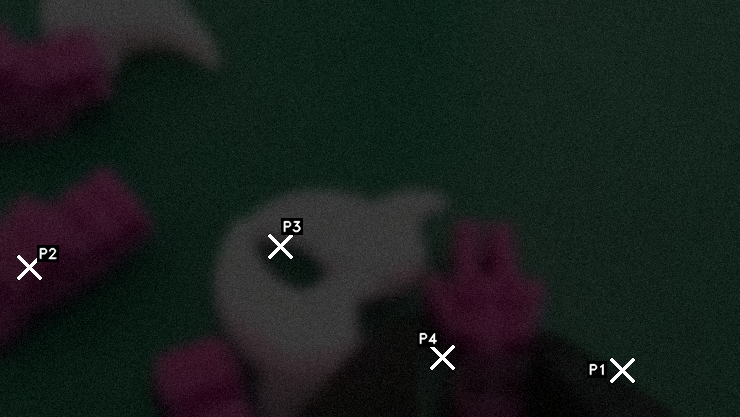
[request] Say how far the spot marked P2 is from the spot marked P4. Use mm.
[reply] That's roughly 60 mm.
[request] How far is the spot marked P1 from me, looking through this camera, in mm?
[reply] 103 mm or so.
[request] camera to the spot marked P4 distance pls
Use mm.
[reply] 107 mm, roughly.
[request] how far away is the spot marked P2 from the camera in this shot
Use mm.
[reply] About 96 mm from the camera.
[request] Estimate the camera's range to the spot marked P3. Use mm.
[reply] That's 112 mm.
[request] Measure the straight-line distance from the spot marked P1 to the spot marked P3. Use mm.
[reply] They're about 56 mm apart.
